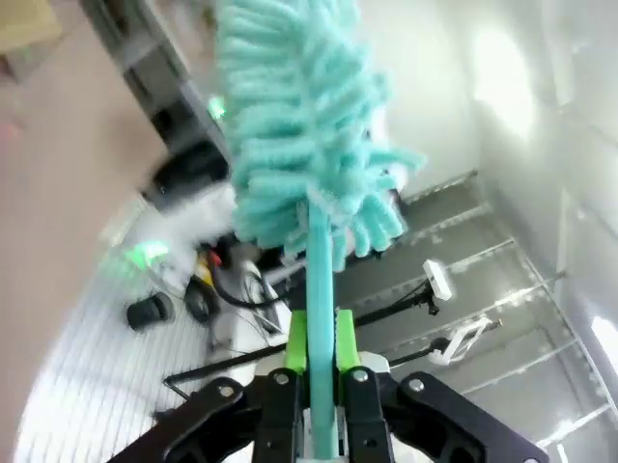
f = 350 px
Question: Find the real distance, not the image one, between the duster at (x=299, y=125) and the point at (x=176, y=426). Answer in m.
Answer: 0.11

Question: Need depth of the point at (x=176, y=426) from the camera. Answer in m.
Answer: 0.08

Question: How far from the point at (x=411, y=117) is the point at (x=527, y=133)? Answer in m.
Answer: 1.57

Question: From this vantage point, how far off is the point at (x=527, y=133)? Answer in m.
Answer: 2.21

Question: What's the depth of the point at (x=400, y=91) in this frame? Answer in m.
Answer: 3.36

